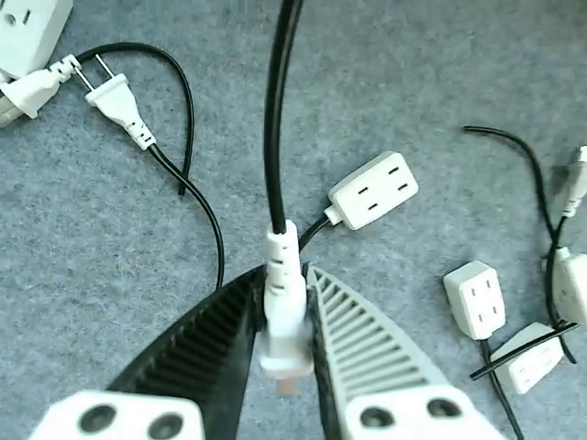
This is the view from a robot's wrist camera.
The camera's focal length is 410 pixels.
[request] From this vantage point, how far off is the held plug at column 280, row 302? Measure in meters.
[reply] ~0.118 meters.
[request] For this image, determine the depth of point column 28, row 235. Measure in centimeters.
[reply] ~23.5 centimeters.
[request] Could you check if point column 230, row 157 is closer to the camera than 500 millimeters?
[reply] Yes.
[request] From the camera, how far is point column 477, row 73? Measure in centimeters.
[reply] ~28.3 centimeters.
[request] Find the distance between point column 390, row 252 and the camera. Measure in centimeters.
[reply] ~28.7 centimeters.
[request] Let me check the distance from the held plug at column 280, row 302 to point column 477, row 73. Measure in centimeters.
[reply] ~24.3 centimeters.
